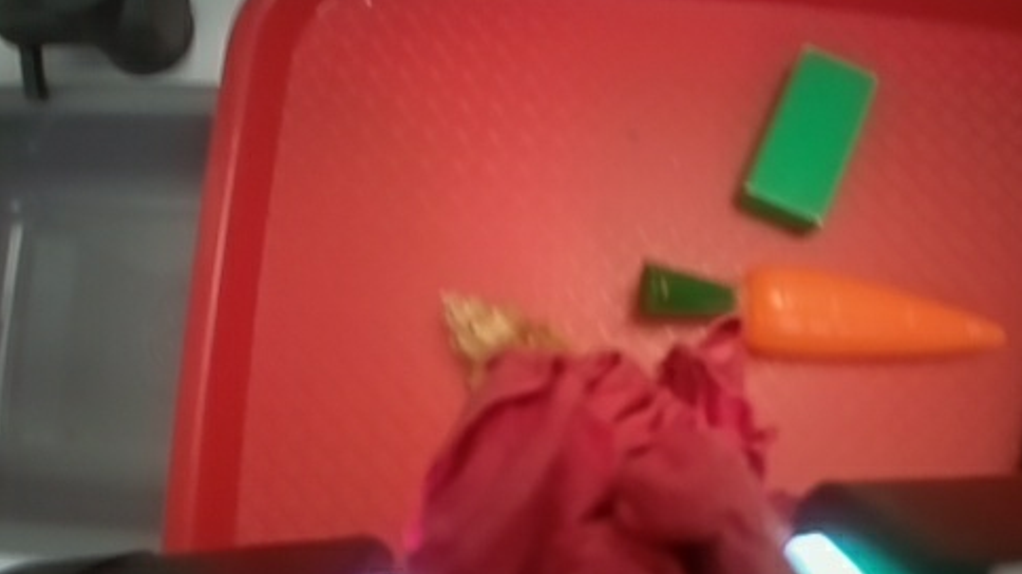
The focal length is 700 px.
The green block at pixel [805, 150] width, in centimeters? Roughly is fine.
Something like 3 centimeters.

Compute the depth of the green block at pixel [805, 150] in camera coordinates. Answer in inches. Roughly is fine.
Maybe 9 inches.

